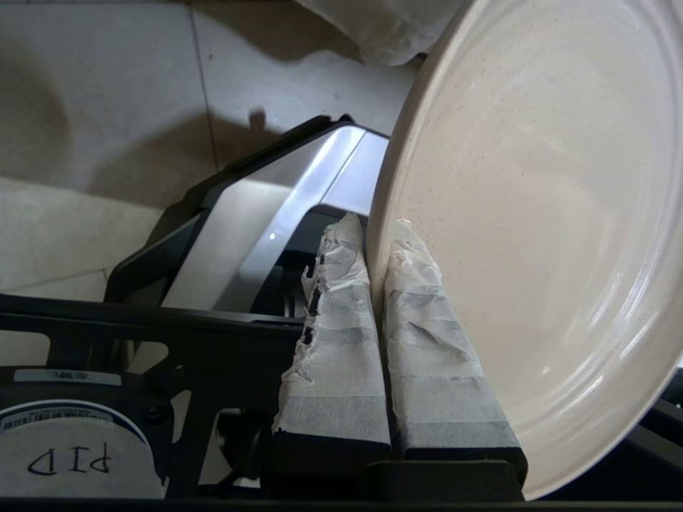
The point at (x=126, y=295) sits 18.0 inches from the camera.
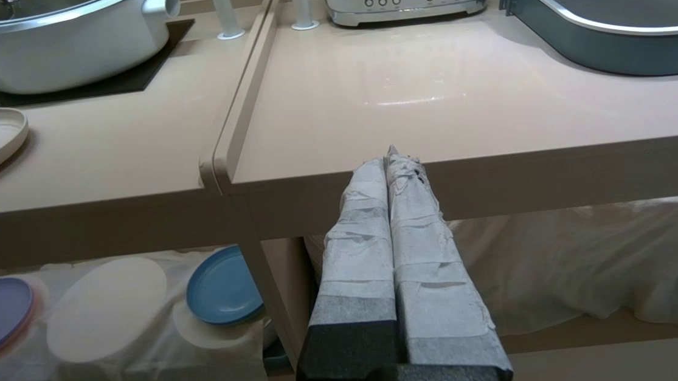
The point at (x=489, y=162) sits 15.8 inches from the camera.
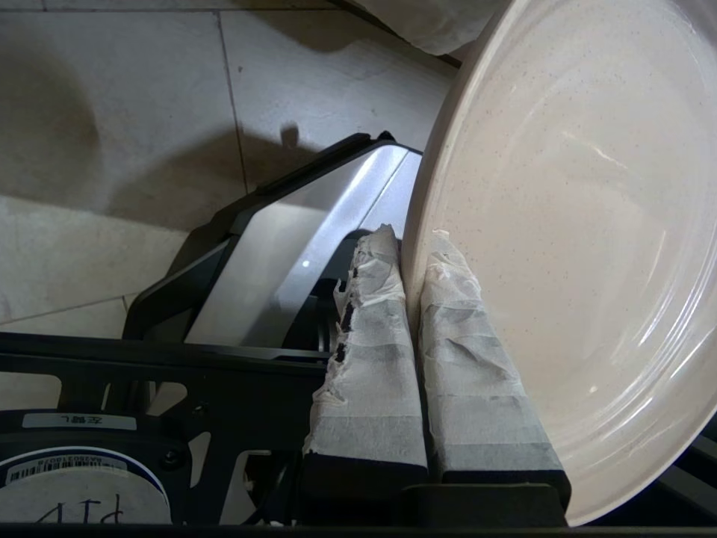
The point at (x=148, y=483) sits 8.5 inches from the camera.
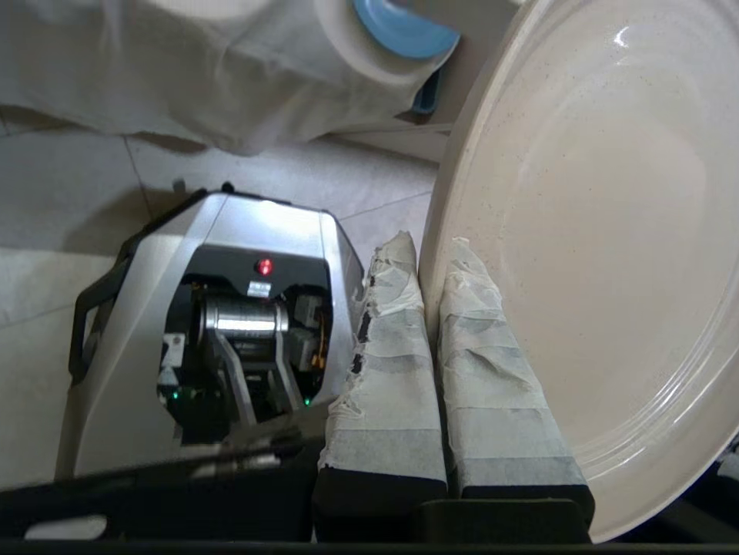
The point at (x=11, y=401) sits 39.2 inches from the camera.
